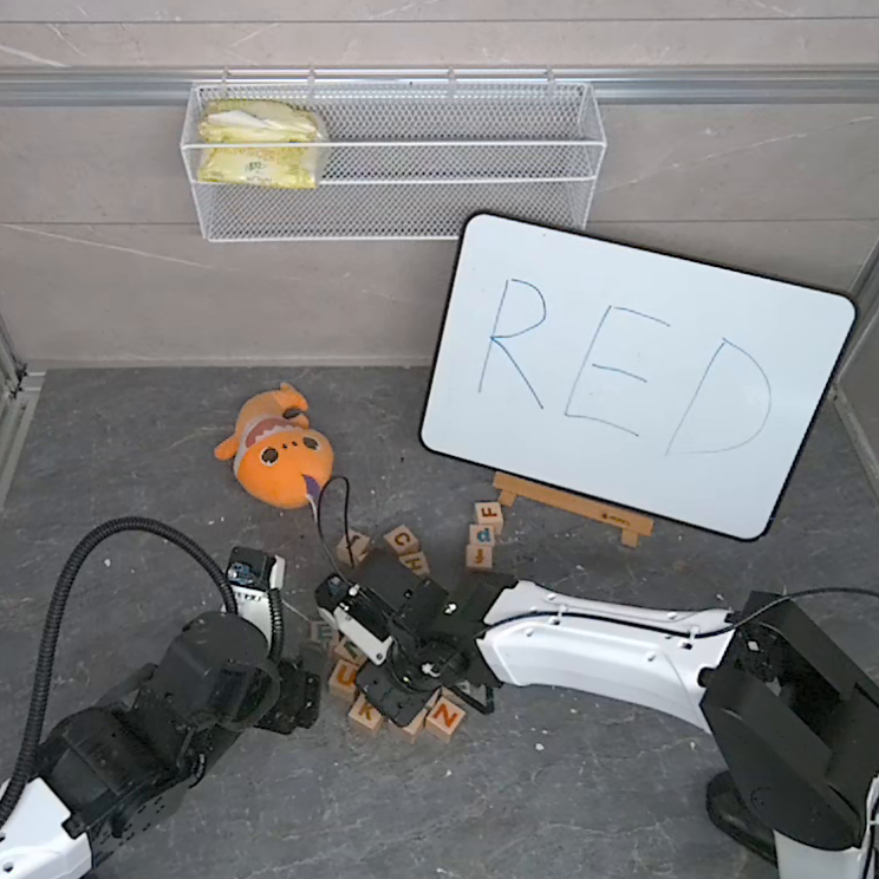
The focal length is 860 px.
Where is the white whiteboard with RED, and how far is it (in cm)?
(567, 362), 97.3 cm
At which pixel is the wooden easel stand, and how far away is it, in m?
(632, 526), 1.014 m
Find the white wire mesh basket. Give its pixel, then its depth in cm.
(311, 156), 89.4 cm
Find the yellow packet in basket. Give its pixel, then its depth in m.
(269, 145), 0.894 m
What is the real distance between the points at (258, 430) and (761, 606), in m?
0.661
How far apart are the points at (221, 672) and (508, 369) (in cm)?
54.4
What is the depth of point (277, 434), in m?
1.047
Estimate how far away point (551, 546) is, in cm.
104.9
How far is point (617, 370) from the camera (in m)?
0.961
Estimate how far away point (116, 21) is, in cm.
89.5
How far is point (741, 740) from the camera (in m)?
0.481
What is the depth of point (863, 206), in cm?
106.7
